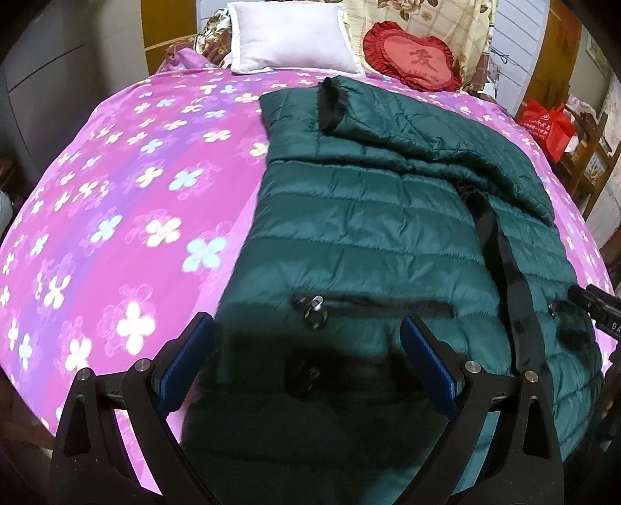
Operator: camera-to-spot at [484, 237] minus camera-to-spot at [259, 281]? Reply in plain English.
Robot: 1.7 inches, approximately.
